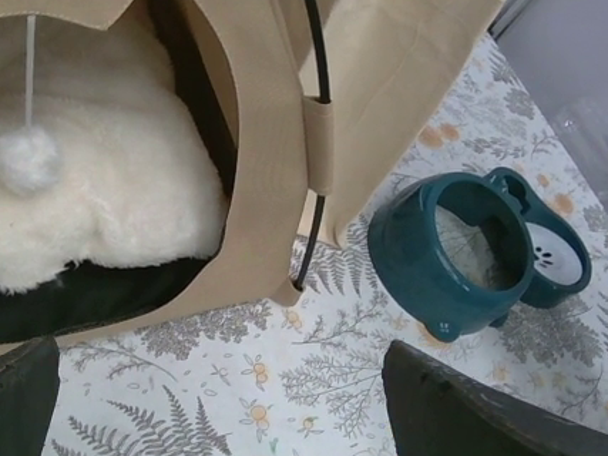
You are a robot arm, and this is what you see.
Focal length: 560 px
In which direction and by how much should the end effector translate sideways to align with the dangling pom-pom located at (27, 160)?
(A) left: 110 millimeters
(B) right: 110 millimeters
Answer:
A
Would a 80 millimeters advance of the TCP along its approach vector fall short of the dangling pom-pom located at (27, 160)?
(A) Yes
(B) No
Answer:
A
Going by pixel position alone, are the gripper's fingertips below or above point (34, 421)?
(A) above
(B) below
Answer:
A
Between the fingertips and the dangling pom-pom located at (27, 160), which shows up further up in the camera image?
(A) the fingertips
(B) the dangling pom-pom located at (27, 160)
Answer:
B
